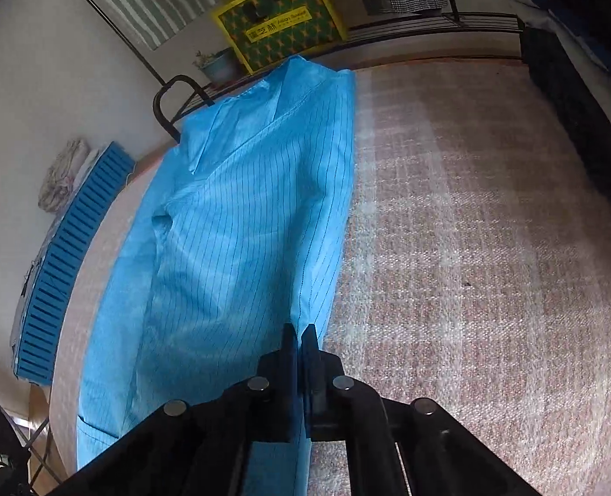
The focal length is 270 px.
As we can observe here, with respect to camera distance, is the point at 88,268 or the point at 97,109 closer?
the point at 88,268

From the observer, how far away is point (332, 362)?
0.092 meters

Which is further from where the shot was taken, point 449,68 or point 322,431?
point 449,68

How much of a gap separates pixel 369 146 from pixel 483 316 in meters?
0.147

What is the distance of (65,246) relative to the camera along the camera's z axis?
1.233 metres

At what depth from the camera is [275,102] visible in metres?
0.266

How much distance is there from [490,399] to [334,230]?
121 mm

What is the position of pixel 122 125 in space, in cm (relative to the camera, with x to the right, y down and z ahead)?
(-132.1, -91.7, 144.4)

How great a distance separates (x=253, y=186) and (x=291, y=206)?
0.146 ft

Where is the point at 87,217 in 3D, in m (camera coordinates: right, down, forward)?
(-1.532, -0.236, 1.394)

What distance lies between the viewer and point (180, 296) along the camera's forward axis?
0.176m

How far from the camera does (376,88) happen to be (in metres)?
0.237

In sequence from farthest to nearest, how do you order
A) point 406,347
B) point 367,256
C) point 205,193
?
1. point 205,193
2. point 367,256
3. point 406,347

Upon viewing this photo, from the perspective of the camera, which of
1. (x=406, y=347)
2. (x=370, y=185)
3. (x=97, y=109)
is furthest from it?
(x=97, y=109)

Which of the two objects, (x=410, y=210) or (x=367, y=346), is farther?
(x=410, y=210)

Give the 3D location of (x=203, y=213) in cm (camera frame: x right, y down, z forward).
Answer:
(-8.1, -2.8, 20.1)

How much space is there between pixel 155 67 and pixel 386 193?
1589 millimetres

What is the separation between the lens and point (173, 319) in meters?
0.171

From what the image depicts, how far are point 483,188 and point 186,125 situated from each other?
378 millimetres

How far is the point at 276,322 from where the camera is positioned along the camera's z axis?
14.5 cm

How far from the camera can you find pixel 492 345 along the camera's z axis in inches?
3.75

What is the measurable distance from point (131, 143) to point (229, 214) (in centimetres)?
206.4

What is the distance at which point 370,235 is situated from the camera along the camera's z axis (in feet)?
0.501
